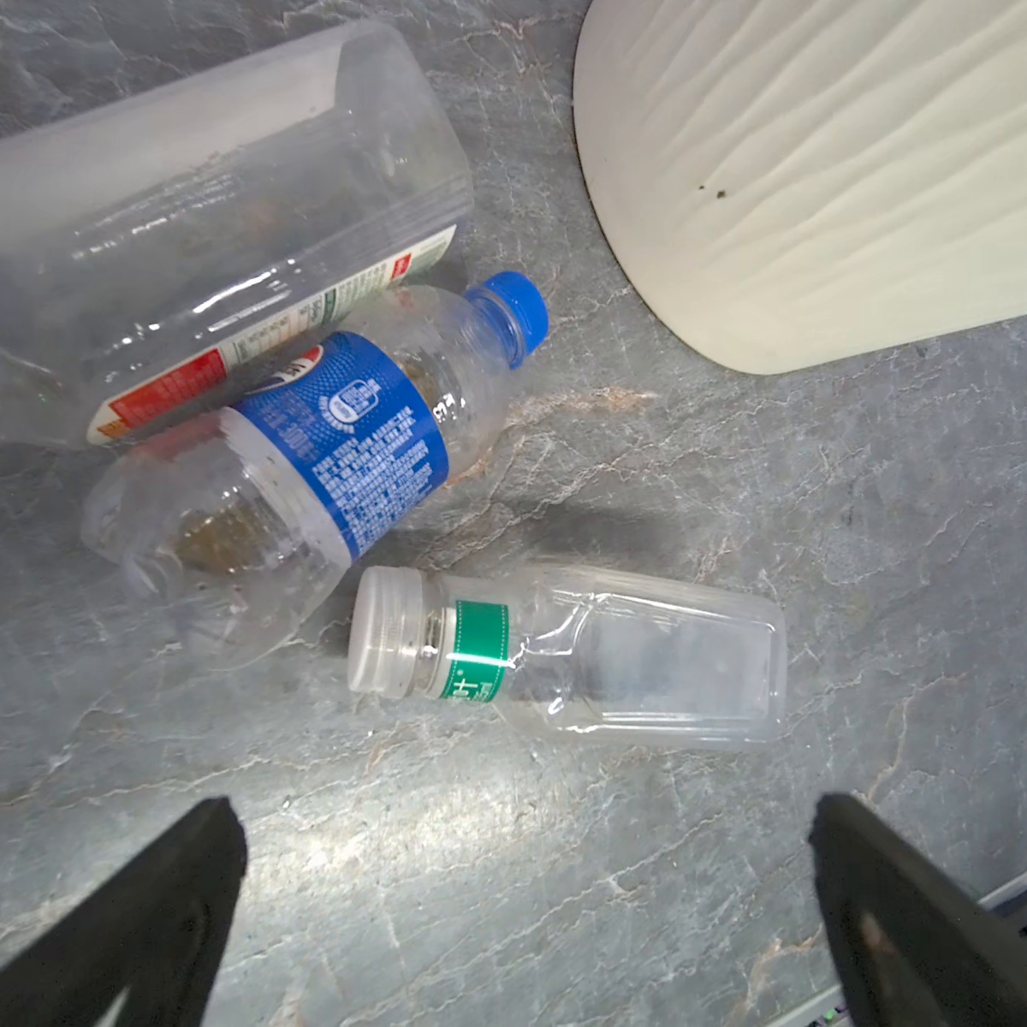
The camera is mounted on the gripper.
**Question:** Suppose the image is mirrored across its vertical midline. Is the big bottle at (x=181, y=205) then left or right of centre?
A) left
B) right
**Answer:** B)

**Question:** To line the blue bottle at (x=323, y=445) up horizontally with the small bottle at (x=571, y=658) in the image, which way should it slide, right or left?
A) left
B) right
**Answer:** B)

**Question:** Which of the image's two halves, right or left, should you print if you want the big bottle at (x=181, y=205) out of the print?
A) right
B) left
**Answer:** A)

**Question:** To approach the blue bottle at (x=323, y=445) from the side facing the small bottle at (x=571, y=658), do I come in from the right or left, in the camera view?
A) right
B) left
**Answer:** A)

